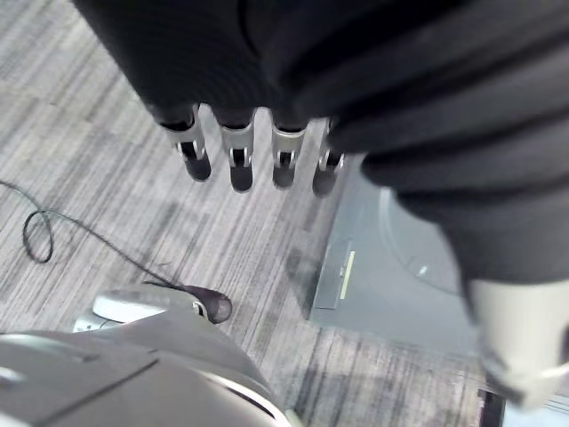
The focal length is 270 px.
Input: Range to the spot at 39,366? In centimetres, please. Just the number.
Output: 8.5
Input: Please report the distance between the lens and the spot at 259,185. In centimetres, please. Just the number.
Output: 60.3
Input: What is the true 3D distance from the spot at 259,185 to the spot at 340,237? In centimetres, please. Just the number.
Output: 21.5
